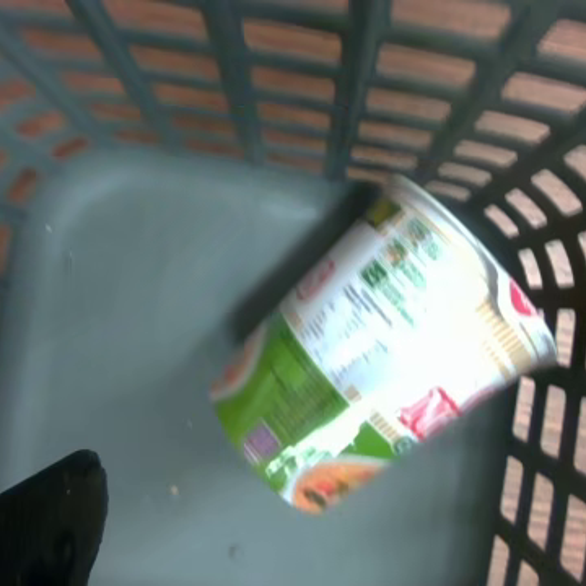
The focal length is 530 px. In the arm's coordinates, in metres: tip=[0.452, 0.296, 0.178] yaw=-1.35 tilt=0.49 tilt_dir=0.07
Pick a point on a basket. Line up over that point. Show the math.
Basket: pixel (108, 275)
Spot straight below the gripper: (326, 397)
Offset right in the image: about -0.101 m
Offset up in the image: about 0.045 m
Image right, in the arm's axes = (cos(yaw), sin(yaw)) = (cos(-1.35), sin(-1.35)) = (0.219, -0.976)
Image up, in the arm's axes = (-sin(yaw), cos(yaw)) = (0.976, 0.219)
Move = offset right * image right + offset up * image up = -0.101 * (0.219, -0.976) + 0.045 * (0.976, 0.219) = (0.022, 0.108) m
New position = tip + move = (0.452, 0.296) + (0.022, 0.108) = (0.474, 0.404) m
Distance to move = sqrt(0.022^2 + 0.108^2) = 0.110 m
Lined up already (within 0.02 m)? 0.110 >= 0.02, so no
